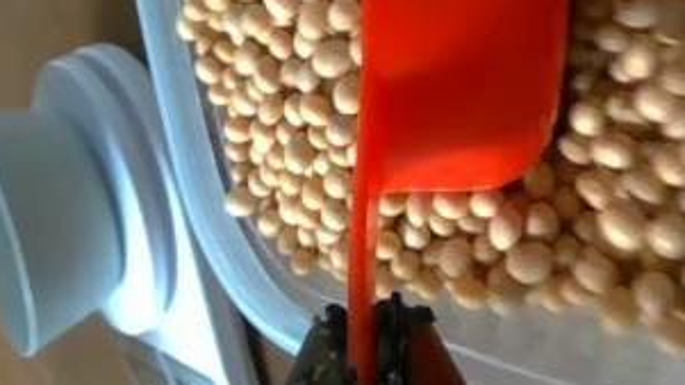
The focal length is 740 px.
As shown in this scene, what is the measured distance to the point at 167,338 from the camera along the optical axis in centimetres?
38.2

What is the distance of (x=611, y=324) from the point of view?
0.373ft

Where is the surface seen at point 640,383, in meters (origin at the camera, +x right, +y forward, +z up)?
(0.042, 0.106, -0.026)

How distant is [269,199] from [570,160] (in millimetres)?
76

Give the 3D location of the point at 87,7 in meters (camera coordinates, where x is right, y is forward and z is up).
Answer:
(-0.142, 0.404, 0.103)

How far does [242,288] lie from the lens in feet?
0.564

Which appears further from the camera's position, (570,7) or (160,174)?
(160,174)

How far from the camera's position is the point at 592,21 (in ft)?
0.349

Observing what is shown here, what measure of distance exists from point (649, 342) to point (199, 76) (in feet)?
0.362

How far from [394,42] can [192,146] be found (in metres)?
0.090

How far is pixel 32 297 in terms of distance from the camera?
0.310 metres

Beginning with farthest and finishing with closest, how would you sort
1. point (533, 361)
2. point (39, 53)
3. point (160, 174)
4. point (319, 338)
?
point (39, 53) > point (160, 174) > point (533, 361) > point (319, 338)

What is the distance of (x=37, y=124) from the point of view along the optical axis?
13.03 inches

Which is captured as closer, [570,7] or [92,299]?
[570,7]

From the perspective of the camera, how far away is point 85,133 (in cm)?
33.4

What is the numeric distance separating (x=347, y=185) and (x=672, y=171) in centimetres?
6.7

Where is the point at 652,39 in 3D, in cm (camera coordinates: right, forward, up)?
(4.3, 10.1, 2.1)

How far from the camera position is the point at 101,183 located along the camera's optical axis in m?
0.333

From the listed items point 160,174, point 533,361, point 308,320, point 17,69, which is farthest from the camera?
point 17,69

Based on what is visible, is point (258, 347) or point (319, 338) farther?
point (258, 347)

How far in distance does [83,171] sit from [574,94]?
0.863 ft

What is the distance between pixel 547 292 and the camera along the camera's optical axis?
0.410ft
